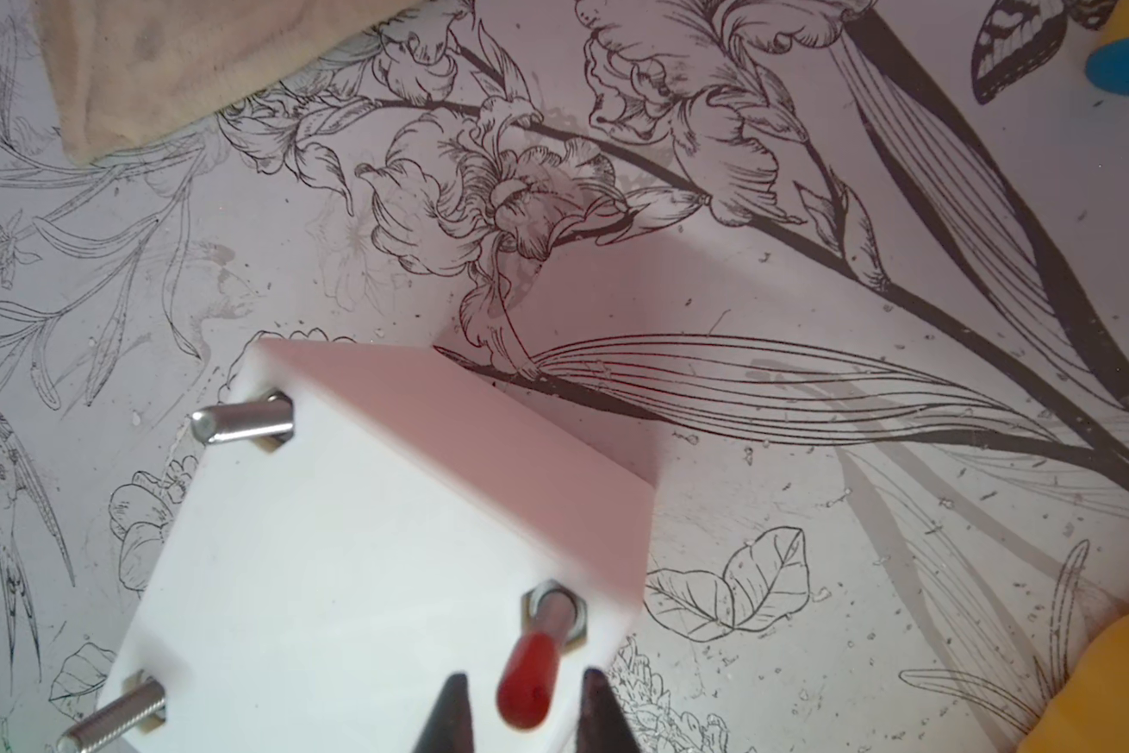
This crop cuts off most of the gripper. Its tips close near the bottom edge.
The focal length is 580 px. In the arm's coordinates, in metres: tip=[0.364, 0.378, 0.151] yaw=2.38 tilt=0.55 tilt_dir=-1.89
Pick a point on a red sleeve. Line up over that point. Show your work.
Red sleeve: pixel (526, 690)
Spot straight below the gripper: (523, 710)
Error right in the image ≈ 0.001 m
Error up in the image ≈ 0.004 m
Image right, in the arm's axes = (cos(yaw), sin(yaw)) = (cos(2.38), sin(2.38)) = (-0.724, 0.690)
Image up, in the arm's axes = (-sin(yaw), cos(yaw)) = (-0.690, -0.724)
Move = error right * image right + error up * image up = 0.001 * (-0.724, 0.690) + 0.004 * (-0.690, -0.724) = (-0.003, -0.002) m
Target = tip + move = (0.364, 0.378) + (-0.003, -0.002) = (0.361, 0.376) m
Distance to move = sqrt((-0.003)^2 + (-0.002)^2) = 0.004 m
Lined up to begin with (within 0.02 m)? 0.004 < 0.02, so yes
